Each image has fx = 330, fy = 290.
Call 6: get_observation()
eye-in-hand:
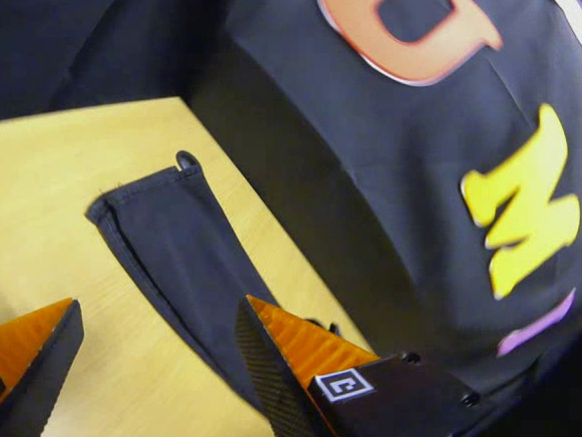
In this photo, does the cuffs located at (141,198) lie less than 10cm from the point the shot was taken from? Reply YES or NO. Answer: NO
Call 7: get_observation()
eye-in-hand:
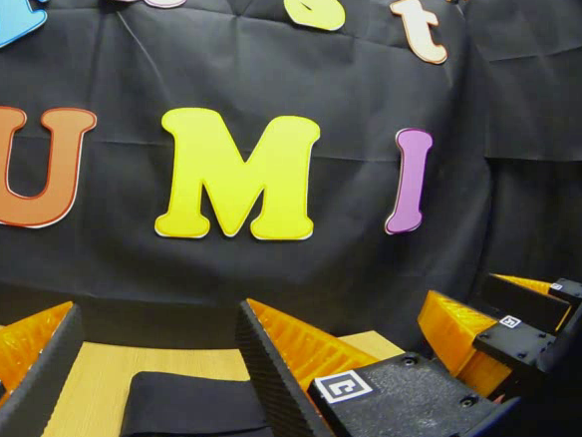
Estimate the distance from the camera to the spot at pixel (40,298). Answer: around 51.7cm
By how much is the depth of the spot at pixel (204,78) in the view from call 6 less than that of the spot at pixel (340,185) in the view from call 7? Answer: 17.0cm
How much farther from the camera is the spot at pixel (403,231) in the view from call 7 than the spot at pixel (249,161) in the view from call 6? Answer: 19.6cm
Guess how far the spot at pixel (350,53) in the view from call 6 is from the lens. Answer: around 47.5cm
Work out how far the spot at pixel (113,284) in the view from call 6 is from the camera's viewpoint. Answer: around 25.7cm
